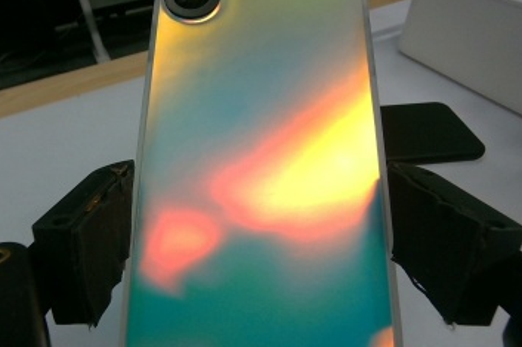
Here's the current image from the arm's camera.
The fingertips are 11.9 cm off the table.
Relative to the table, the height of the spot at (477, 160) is 0.0 cm.
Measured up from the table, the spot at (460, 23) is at 6.2 cm.
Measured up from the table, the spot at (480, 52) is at 4.2 cm.
